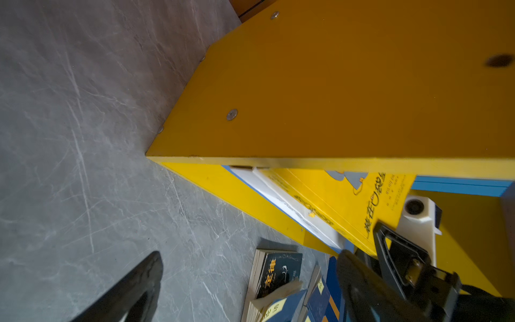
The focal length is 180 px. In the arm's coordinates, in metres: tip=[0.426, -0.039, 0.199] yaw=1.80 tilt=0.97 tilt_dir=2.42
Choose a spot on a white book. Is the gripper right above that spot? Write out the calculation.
White book: pixel (267, 187)
Where the gripper would land: (127, 207)
Error right in the picture ≈ 0.047 m
Error up in the picture ≈ 0.031 m
Picture right, in the arm's axes = (cos(yaw), sin(yaw)) = (cos(1.80), sin(1.80)) = (-0.227, 0.974)
Picture up, in the arm's axes = (-sin(yaw), cos(yaw)) = (-0.974, -0.227)
Move = error right × picture right + error up × picture up = 0.047 × (-0.227, 0.974) + 0.031 × (-0.974, -0.227) = (-0.041, 0.039) m
Target = tip + move = (0.426, -0.039) + (-0.041, 0.039) = (0.385, 0.000) m
Length of the move = √((-0.041)² + 0.039²) = 0.057 m
Lined up (within 0.02 m)? 0.057 ≥ 0.02, so no
